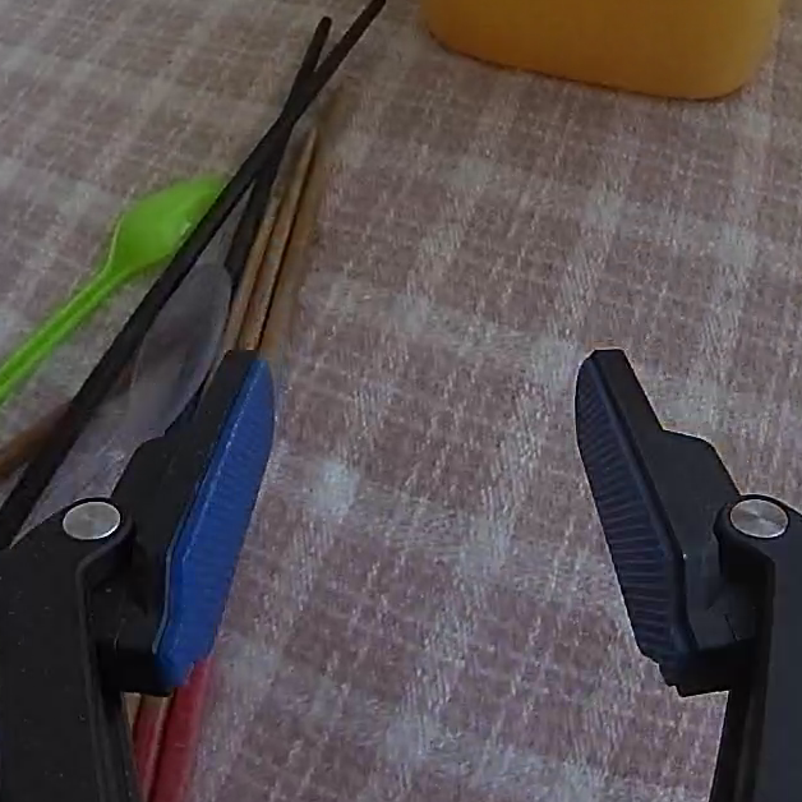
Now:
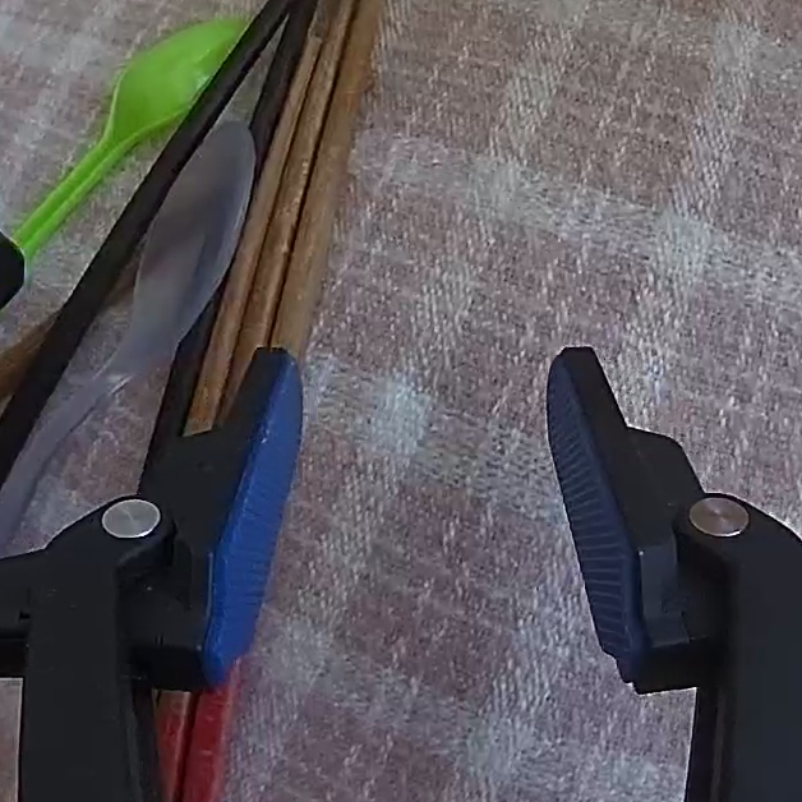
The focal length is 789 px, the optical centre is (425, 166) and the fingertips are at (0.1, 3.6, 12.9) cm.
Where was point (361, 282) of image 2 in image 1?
[307, 387]
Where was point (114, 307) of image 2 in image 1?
[112, 401]
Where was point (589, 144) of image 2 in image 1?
[483, 286]
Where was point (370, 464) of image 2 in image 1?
[312, 522]
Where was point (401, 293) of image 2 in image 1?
[337, 395]
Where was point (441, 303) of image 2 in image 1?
[367, 403]
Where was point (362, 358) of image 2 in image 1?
[306, 443]
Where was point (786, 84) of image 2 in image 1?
[641, 238]
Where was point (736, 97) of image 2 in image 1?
[600, 249]
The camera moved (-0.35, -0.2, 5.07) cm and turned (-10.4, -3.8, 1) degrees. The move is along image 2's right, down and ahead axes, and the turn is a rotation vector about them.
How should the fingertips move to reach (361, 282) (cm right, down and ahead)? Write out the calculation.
Same point in image 1: (307, 387)
Lens distortion: too large to triangulate
Depth ≈ 15.3 cm
Right of the camera = (x - centre x) * depth / focal length = (361 - 425) * 15.3 / 789 = -1.2 cm
Down from the camera = (y - centre y) * depth / focal length = (282 - 166) * 15.3 / 789 = 2.2 cm
Offset = (right, down, depth) - fingertips = (-1.2, 2.2, 15.3) - (0.1, 3.6, 12.9) = (-1.3, -1.4, 2.4) cm
Between the fingers? no
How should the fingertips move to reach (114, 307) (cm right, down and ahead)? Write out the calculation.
Same point in image 1: (112, 401)
Lens distortion: too large to triangulate
Depth ≈ 15.8 cm
Right of the camera ≈ -6.7 cm
Down from the camera ≈ 3.0 cm
Offset = (right, down, depth) - fingertips = (-6.7, 3.0, 15.8) - (0.1, 3.6, 12.9) = (-6.8, -0.6, 2.9) cm
Between the fingers? no
